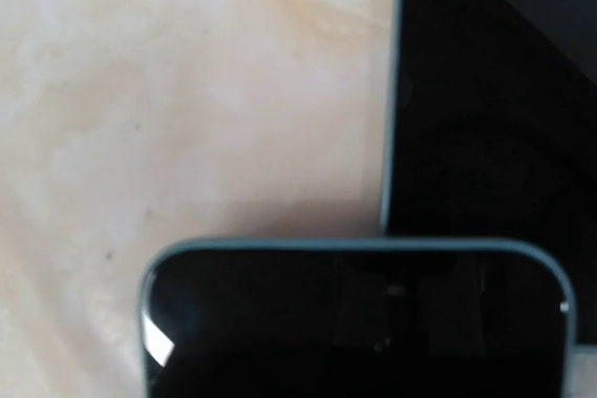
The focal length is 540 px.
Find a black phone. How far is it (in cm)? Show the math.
Pixel: (306, 360)
Edges: (145, 360), (566, 360)
Apparent size = 566 − 145 = 421 px
True size ≈ 6.9 cm
Distance = focal length × true size ÷ apparent size = 540 × 6.9 ÷ 421 = 8.9 cm
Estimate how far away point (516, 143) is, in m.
0.09
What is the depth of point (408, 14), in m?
0.09
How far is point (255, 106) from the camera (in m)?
0.10
